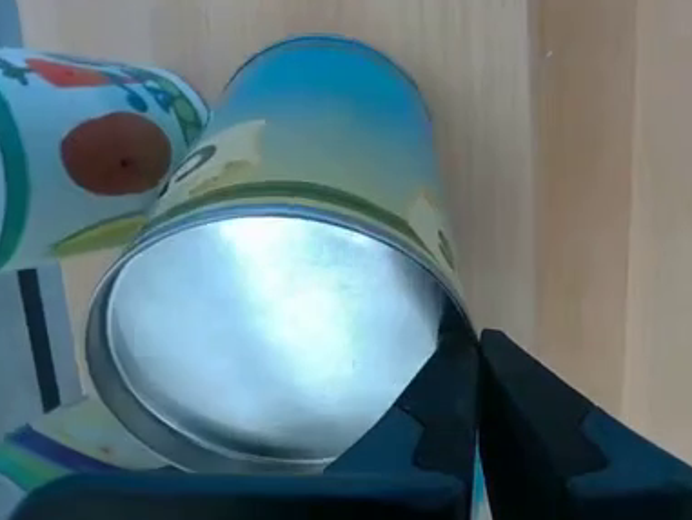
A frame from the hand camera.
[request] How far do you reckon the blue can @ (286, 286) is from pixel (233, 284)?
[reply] 1.0cm
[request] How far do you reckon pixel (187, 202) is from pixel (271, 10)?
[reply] 12.2cm
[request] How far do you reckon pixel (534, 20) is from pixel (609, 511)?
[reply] 15.9cm
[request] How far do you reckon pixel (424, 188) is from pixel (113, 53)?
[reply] 16.0cm
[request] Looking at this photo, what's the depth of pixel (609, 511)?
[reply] 4.7cm
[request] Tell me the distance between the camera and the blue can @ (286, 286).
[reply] 11.1cm
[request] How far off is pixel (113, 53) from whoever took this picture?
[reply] 22.7cm
